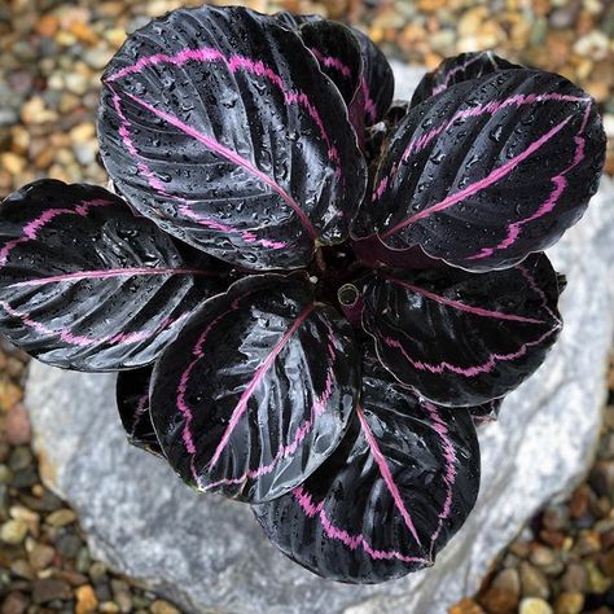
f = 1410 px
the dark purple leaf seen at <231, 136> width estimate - 0.088 meters
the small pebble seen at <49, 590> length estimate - 0.019 meters
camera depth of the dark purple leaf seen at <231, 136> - 0.547 meters
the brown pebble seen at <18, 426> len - 0.023 meters
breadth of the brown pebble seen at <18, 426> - 0.014 meters
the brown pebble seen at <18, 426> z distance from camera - 0.768 meters
